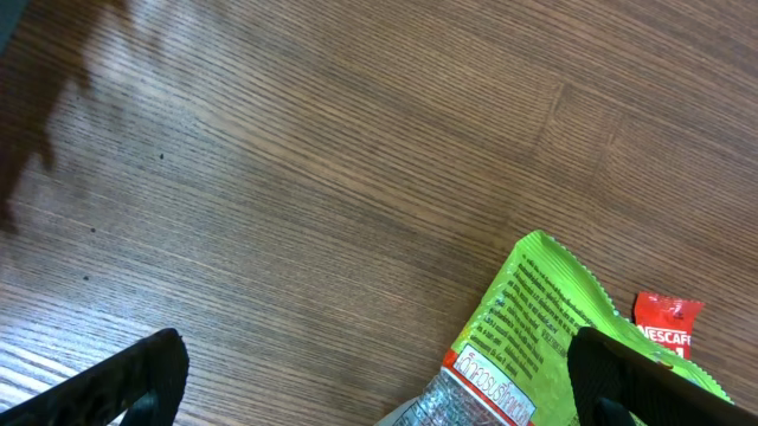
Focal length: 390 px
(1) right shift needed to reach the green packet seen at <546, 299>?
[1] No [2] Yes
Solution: [2] Yes
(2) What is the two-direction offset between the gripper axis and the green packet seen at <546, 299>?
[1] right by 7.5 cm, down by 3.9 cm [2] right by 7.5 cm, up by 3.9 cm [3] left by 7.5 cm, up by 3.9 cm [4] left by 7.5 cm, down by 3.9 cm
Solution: [1] right by 7.5 cm, down by 3.9 cm
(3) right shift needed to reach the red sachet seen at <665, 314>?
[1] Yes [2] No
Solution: [1] Yes
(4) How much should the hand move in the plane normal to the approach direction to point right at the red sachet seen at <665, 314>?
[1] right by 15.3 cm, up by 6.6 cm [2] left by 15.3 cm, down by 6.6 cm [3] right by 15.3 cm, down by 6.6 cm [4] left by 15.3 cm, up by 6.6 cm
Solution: [3] right by 15.3 cm, down by 6.6 cm
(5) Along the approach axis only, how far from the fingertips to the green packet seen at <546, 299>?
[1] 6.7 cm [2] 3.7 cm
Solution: [1] 6.7 cm
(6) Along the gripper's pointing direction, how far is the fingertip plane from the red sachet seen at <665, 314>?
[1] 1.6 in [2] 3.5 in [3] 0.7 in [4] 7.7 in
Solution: [2] 3.5 in
